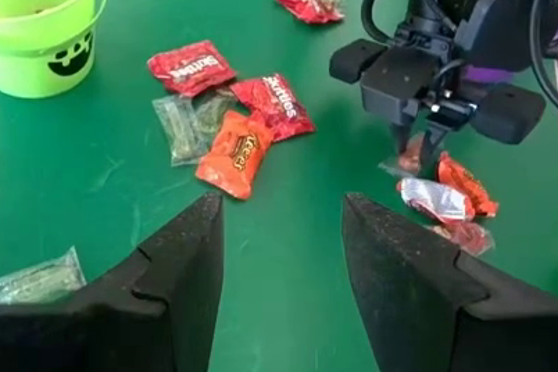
Q: Closer to the gripper's fingertips: the red candy packet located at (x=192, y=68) or the orange candy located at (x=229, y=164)?
A: The orange candy.
Q: From the camera's view, to reach the red candy packet, which way must the pale greenish crinkly-wrapped sweet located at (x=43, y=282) travel horizontally?
A: Right.
Q: In the image, should the red candy packet move up or down to reach the pale greenish crinkly-wrapped sweet?
A: Down.
